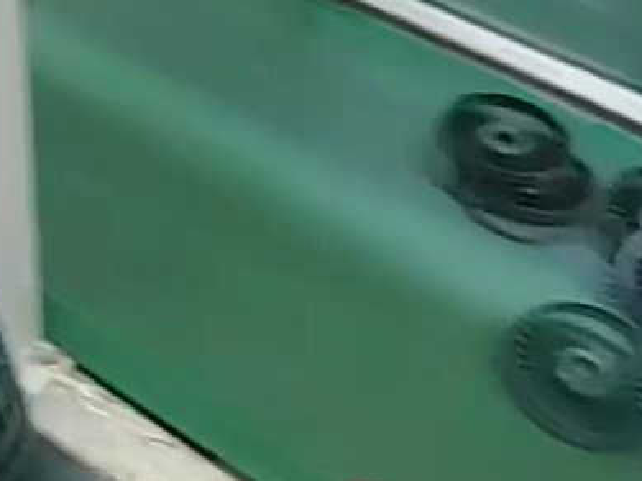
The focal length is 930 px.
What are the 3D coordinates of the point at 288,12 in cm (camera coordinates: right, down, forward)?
(-2.8, -17.3, 70.5)

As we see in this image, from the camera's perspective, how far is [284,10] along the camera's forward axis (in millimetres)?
706

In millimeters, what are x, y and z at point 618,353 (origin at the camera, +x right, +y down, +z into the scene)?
(158, 62, 563)

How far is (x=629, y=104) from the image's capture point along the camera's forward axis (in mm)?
702

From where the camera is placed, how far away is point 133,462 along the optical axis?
1.492ft

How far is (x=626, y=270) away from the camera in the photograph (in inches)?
23.71

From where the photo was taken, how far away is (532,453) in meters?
0.545

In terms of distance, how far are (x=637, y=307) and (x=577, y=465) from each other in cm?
9.9

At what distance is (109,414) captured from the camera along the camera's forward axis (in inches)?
18.26

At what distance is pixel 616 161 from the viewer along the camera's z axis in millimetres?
674

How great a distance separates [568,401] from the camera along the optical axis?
1.807 feet

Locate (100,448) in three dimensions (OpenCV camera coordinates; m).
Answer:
(-0.110, 0.104, 0.452)

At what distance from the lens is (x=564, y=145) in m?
0.648
